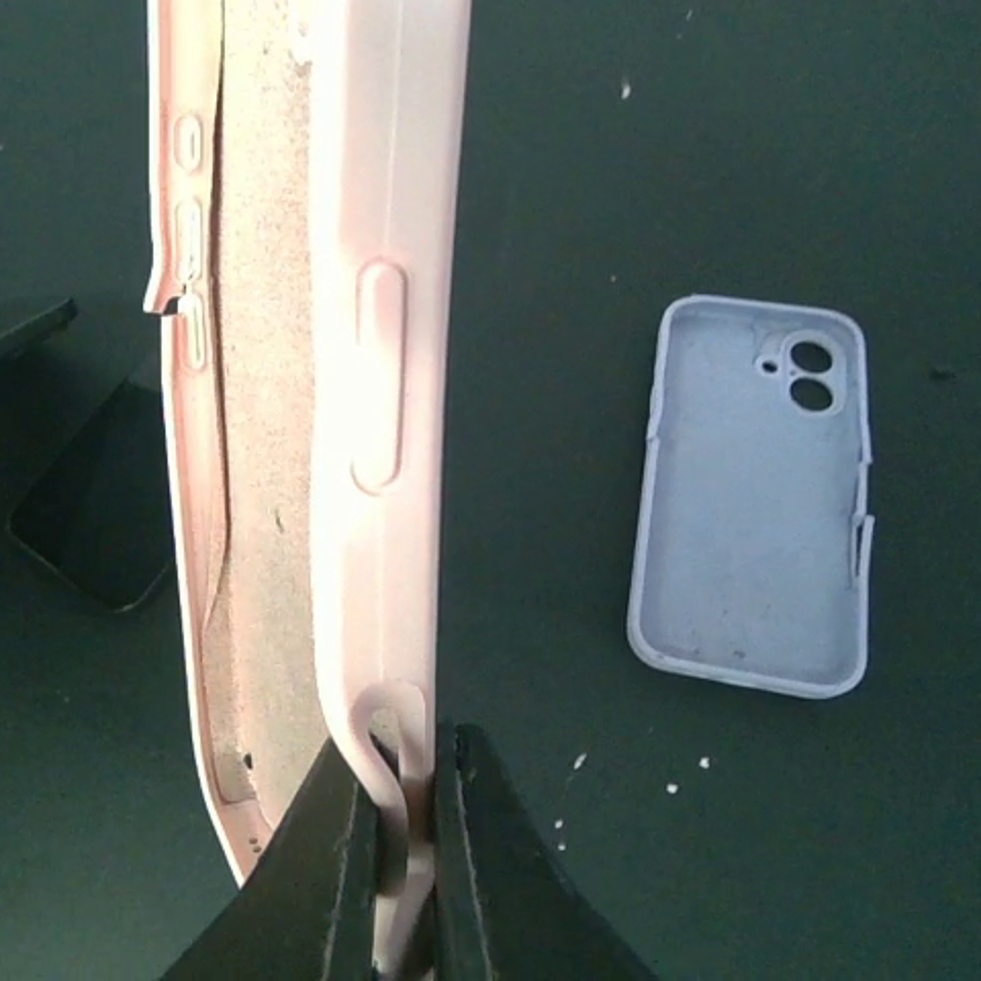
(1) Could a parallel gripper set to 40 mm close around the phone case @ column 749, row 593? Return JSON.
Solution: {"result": false}
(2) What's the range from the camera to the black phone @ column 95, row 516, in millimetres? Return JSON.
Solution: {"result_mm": 311}
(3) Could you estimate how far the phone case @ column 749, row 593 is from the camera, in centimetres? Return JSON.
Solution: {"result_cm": 27.7}
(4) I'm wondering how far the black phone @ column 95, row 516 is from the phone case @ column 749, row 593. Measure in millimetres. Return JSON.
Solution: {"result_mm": 243}
